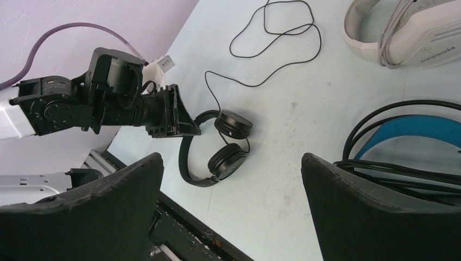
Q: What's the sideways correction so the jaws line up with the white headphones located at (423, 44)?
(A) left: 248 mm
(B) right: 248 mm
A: (B)
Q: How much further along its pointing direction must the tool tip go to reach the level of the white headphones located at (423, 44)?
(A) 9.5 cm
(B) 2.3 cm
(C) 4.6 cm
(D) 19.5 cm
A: (D)
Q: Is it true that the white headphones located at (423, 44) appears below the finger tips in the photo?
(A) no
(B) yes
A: (A)
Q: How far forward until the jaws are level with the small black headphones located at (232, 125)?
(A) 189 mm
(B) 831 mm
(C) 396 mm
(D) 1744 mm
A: (A)
